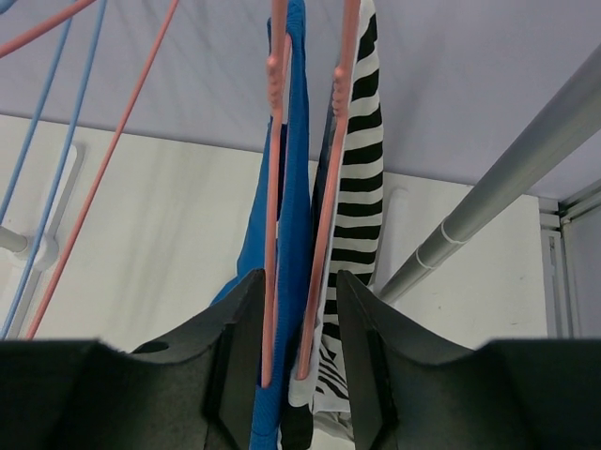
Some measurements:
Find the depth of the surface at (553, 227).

The surface at (553, 227) appears at a camera distance of 0.612 metres.

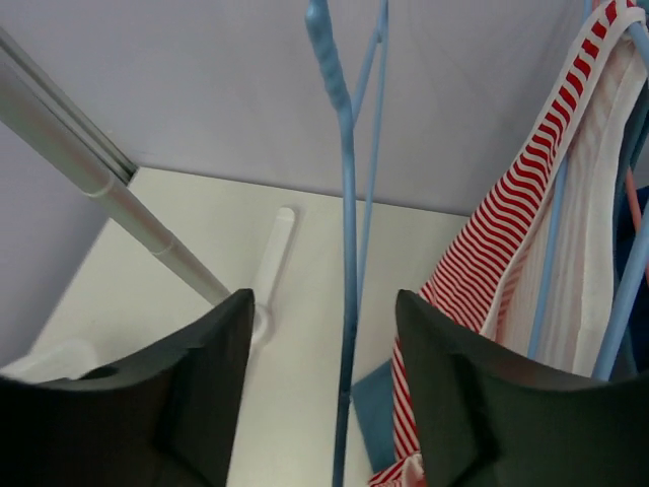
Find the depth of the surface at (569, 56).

The surface at (569, 56) appears at a camera distance of 0.219 metres.

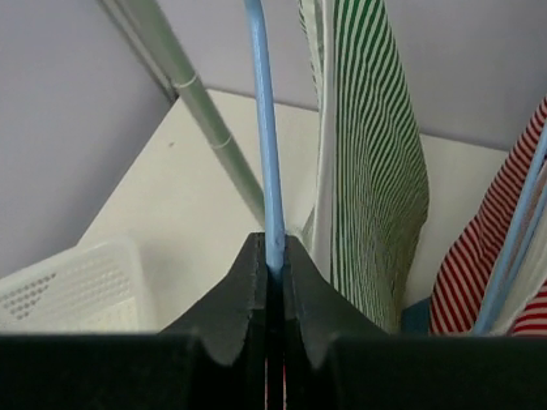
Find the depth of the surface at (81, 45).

The surface at (81, 45) appears at a camera distance of 0.752 metres.

